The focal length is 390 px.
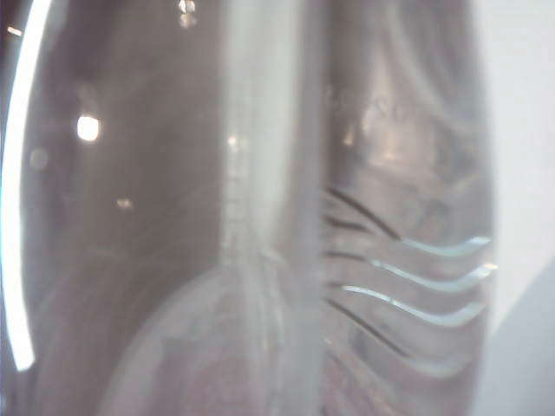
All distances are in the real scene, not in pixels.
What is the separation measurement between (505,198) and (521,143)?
0.023 meters

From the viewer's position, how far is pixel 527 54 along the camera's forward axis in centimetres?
15.1

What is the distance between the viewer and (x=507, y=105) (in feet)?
0.531

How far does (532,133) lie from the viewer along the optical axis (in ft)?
0.496

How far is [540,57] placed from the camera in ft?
0.477

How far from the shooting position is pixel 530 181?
15.3 centimetres

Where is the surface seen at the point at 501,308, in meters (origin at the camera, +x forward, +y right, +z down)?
(0.170, 0.093, 0.043)

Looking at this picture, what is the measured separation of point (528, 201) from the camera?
15.4cm

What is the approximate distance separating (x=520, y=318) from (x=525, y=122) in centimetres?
7.8

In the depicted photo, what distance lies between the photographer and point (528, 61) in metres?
0.151

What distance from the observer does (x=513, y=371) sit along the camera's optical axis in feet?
0.539

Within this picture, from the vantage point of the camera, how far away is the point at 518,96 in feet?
0.513

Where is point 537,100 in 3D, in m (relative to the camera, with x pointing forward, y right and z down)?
(0.148, 0.094, -0.041)

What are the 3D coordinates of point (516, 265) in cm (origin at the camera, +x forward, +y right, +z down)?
(16.1, 9.4, 2.3)

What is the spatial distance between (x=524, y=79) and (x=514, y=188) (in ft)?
0.140
